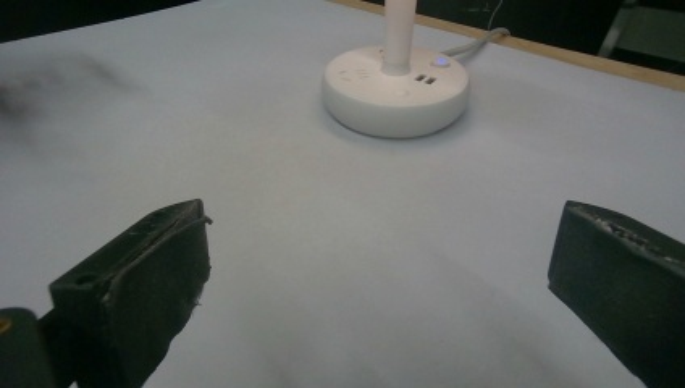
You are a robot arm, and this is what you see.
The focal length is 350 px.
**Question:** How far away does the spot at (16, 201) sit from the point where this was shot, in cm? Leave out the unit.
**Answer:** 21.7

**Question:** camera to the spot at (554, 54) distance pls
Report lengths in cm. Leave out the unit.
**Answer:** 43.4

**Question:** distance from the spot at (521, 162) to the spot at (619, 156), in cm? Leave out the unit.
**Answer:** 7.1

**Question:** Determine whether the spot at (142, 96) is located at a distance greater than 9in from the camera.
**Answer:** yes

